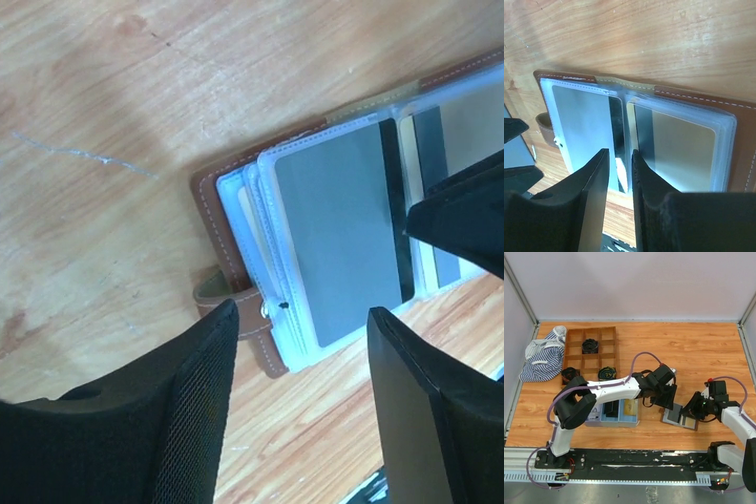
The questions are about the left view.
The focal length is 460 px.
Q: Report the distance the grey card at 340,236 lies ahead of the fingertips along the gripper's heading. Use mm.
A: 43 millimeters forward.
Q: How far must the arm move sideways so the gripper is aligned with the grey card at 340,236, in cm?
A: 1.4 centimeters to the right, more or less.
